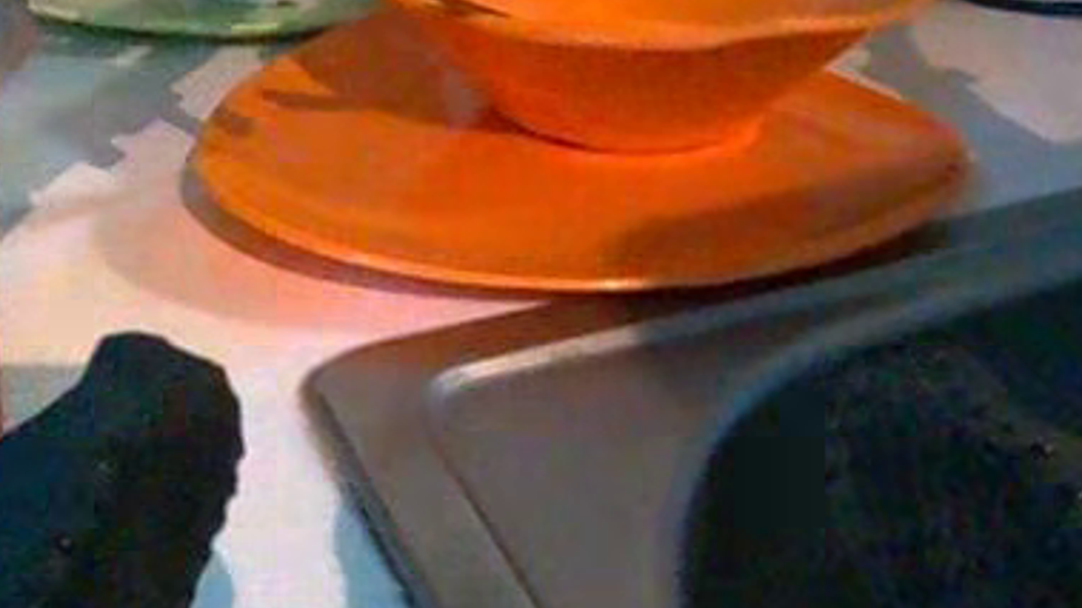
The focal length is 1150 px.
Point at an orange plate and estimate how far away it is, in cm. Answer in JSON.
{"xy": [355, 149], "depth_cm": 37.4}
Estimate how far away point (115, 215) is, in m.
0.357
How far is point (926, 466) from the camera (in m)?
0.089
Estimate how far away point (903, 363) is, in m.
0.096
